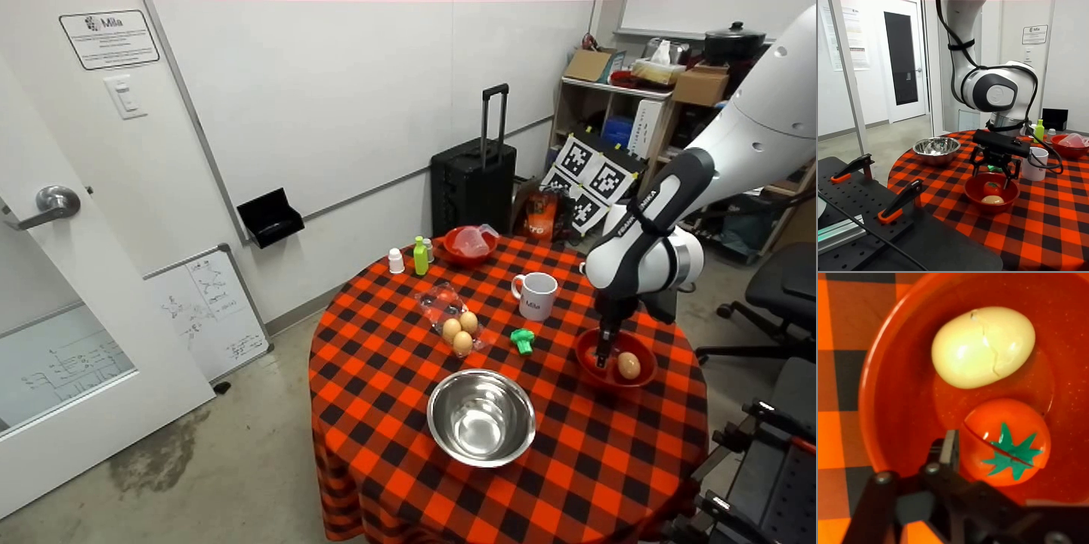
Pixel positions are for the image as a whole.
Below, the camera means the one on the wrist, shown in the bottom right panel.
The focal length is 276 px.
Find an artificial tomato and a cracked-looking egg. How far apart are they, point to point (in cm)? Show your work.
Artificial tomato: pixel (1011, 446), depth: about 16.8 cm
Cracked-looking egg: pixel (983, 348), depth: about 15.5 cm
Offset across the image: about 6.0 cm
Depth offset = 16.8 - 15.5 = 1.3 cm
Straight-line distance = sqrt(offset across the image^2 + depth offset^2) = sqrt(6.0^2 + 1.3^2) = 6.1 cm
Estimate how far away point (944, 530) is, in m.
0.110
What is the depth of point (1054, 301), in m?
0.168
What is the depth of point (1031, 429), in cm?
17.2
